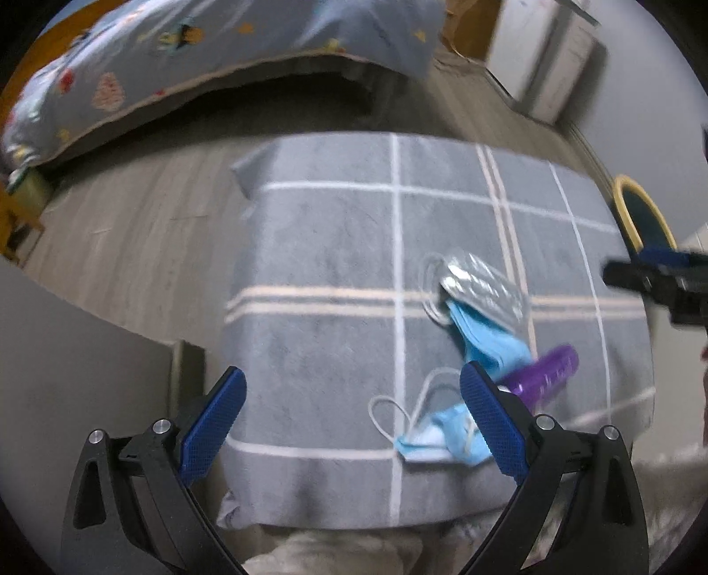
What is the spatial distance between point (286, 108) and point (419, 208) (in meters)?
0.699

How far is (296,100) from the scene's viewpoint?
2.299 ft

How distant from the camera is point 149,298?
1.483 feet

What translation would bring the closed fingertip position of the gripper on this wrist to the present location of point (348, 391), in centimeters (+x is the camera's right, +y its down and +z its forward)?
(-0.5, 3.9, 6.4)

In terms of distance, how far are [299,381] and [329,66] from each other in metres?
0.704

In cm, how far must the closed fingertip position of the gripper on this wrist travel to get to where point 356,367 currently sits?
7.4

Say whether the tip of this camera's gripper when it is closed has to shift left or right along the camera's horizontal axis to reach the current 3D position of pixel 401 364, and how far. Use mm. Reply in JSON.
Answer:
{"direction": "right", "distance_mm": 36}

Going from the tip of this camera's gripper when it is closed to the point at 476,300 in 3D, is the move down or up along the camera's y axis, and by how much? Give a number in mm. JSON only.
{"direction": "up", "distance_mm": 28}

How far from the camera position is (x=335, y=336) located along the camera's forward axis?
0.210 metres

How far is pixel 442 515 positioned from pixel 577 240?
33.9 cm

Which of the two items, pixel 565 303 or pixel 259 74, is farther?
pixel 259 74

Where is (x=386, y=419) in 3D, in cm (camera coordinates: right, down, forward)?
(2.3, 9.5, 18.7)

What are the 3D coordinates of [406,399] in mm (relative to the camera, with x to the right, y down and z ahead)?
(39, 81, 193)

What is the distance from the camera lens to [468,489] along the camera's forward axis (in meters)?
0.162

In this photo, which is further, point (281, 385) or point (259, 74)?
point (259, 74)

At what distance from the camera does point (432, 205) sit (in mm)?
262

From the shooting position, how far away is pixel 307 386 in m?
0.194

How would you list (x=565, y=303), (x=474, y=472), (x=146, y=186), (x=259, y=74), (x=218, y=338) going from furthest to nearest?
1. (x=146, y=186)
2. (x=259, y=74)
3. (x=218, y=338)
4. (x=565, y=303)
5. (x=474, y=472)

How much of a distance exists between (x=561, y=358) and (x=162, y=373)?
18.51 inches

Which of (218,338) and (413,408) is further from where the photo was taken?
(218,338)

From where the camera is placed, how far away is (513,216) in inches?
10.39

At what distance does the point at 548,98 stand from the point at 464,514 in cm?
126.7

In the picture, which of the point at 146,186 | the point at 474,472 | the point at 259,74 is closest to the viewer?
the point at 474,472

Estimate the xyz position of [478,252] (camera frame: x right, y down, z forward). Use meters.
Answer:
(0.120, -0.038, 0.244)

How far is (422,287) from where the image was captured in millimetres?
228

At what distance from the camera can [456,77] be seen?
84.6 centimetres

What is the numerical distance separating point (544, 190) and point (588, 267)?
118 mm
